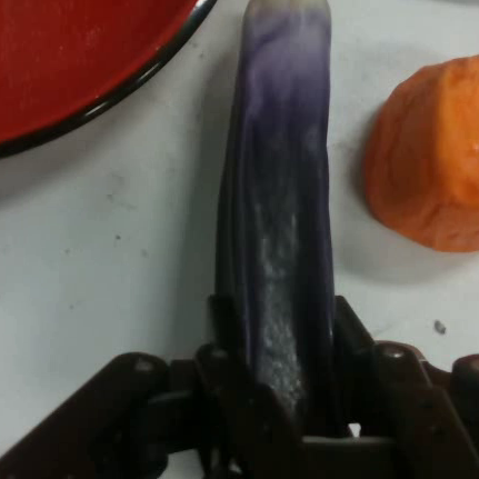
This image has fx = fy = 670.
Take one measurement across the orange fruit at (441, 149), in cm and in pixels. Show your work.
Real span ≈ 6.1 cm
Edges: (441, 63), (441, 251)
Span in the image = 251 − 63 = 188 px
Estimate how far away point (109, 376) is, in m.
0.13
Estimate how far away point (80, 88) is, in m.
0.24
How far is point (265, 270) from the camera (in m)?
0.17
